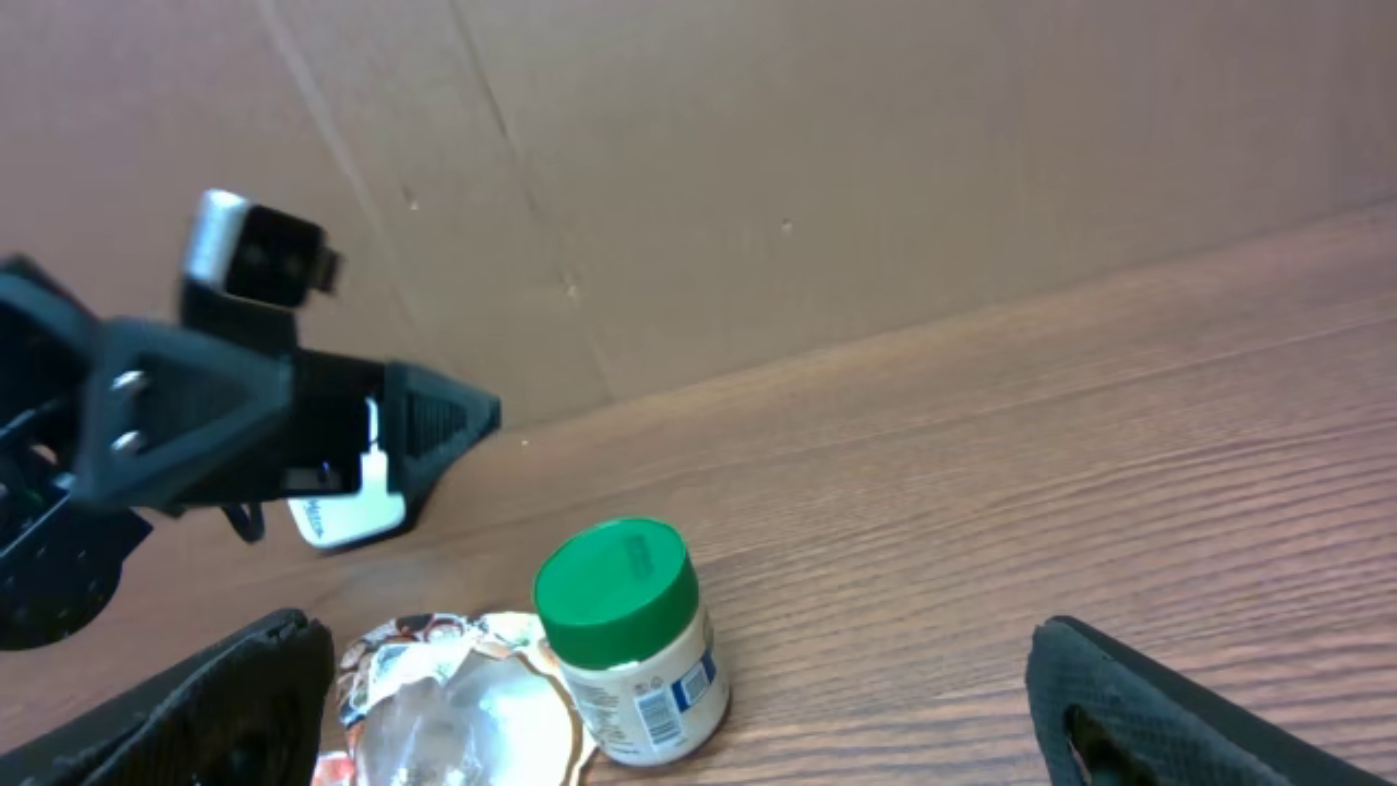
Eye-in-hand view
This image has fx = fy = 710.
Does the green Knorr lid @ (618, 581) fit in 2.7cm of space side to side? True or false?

false

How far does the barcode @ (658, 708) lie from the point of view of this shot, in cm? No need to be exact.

It's roughly 28cm from the lens.

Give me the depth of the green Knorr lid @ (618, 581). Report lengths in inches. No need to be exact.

Looks like 11in.

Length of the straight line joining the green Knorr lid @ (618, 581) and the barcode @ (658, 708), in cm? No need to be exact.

That's roughly 5cm.

